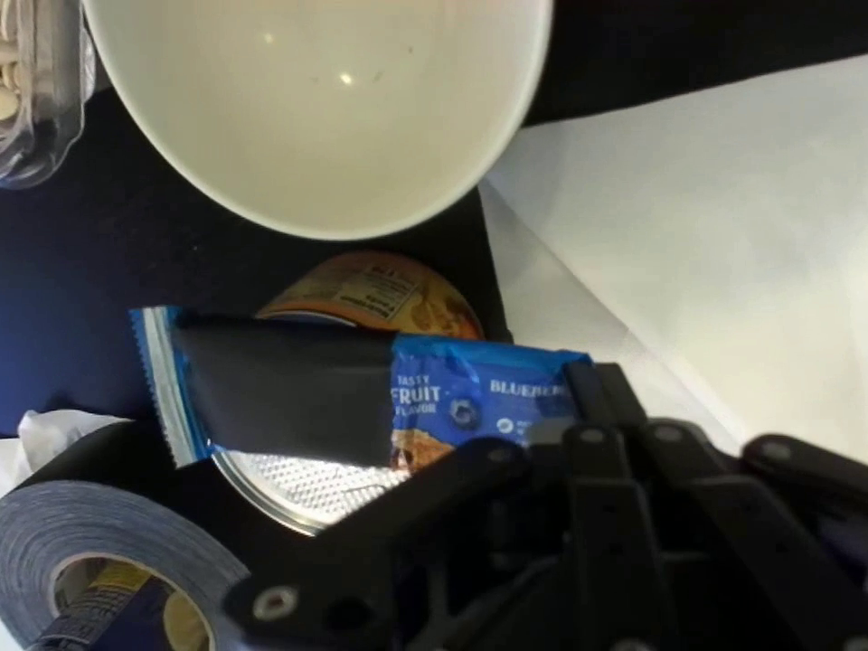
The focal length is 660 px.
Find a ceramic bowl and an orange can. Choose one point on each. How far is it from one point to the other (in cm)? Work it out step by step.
Ceramic bowl: at (327, 117), depth ≈ 20.4 cm
Orange can: at (382, 290), depth ≈ 21.4 cm
Difference in the image plane ≈ 5.5 cm
Depth difference = 21.4 - 20.4 = 1.0 cm
Total distance = √(difference in the image plane² + depth difference²) = √(5.5² + 1.0²) = 5.6 cm
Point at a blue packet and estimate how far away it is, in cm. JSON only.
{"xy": [353, 391], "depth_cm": 17.7}
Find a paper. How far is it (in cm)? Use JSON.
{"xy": [797, 253], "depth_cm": 21.6}
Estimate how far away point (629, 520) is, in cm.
9.5
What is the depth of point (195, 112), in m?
0.182
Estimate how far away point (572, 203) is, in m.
0.225
